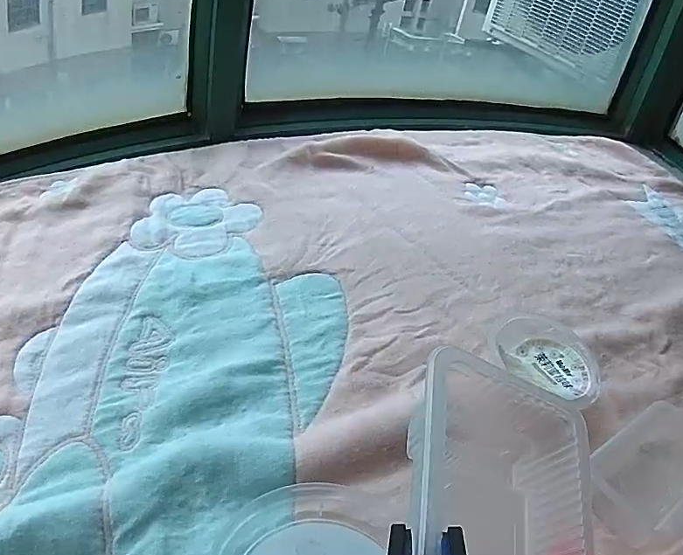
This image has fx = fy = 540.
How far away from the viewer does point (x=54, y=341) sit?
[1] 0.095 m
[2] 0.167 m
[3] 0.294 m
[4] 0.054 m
[3] 0.294 m
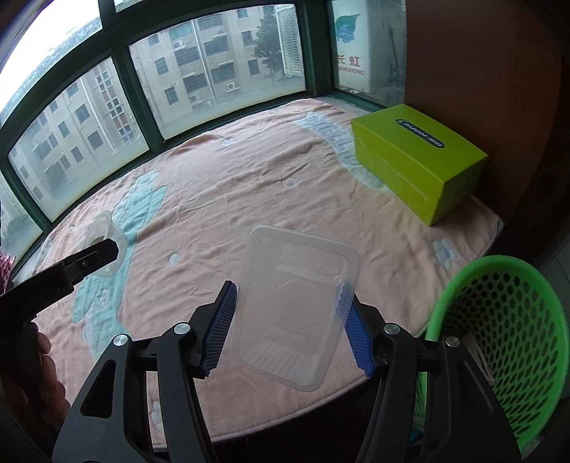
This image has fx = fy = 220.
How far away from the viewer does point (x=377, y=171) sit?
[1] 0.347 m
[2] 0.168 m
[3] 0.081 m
[1] 0.347 m
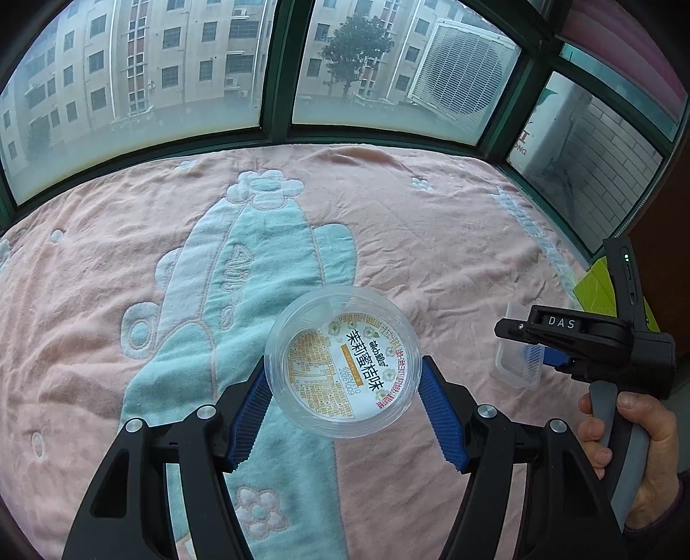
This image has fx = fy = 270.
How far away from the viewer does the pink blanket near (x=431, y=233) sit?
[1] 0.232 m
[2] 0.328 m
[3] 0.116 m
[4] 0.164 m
[2] 0.328 m
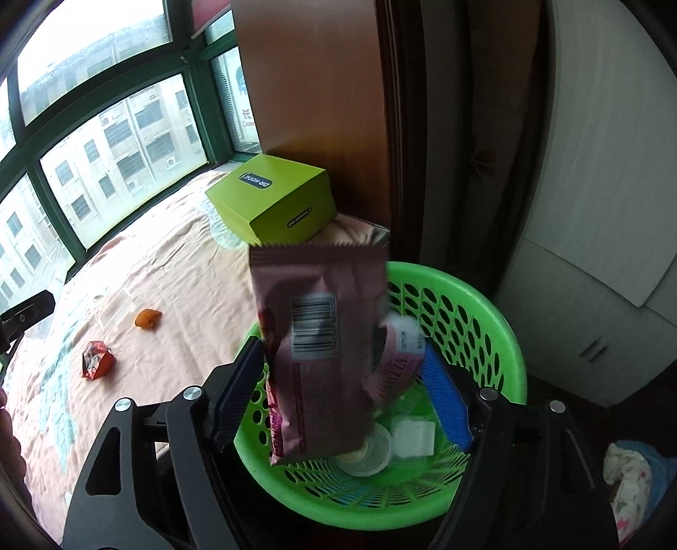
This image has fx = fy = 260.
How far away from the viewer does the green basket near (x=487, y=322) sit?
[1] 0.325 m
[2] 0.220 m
[2] 0.220 m
